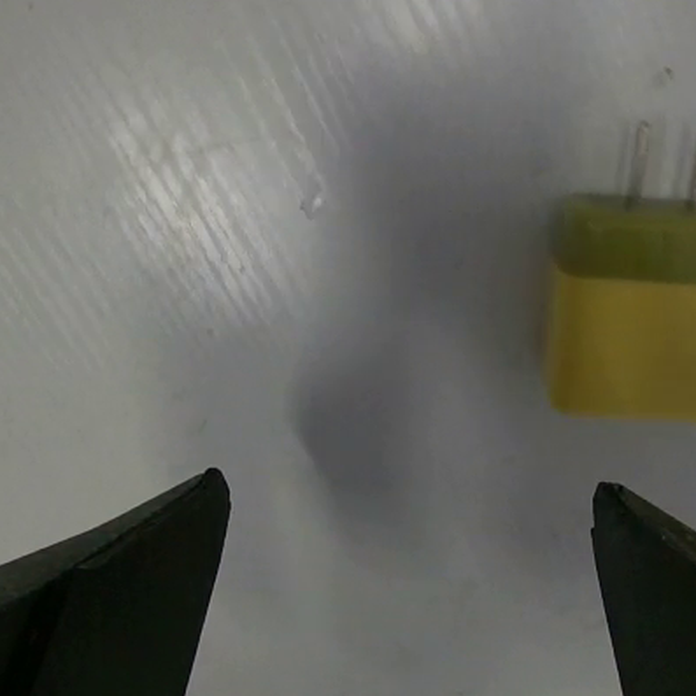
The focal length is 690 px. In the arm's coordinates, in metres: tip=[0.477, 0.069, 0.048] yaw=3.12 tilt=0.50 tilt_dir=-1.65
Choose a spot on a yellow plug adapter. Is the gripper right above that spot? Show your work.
Yellow plug adapter: pixel (658, 277)
Where the gripper would land: (410, 435)
Error right in the image: about 0.050 m
Error up in the image: about 0.047 m
Image right, in the arm's axes = (cos(yaw), sin(yaw)) = (cos(3.12), sin(3.12)) = (-1.000, 0.022)
Image up, in the arm's axes = (-sin(yaw), cos(yaw)) = (-0.022, -1.000)
Move = error right * image right + error up * image up = 0.050 * (-1.000, 0.022) + 0.047 * (-0.022, -1.000) = (-0.051, -0.046) m
New position = tip + move = (0.477, 0.069) + (-0.051, -0.046) = (0.426, 0.023) m
Length of the move = sqrt((-0.051)^2 + (-0.046)^2) = 0.069 m
Lined up (within 0.02 m)? 0.069 >= 0.02, so no
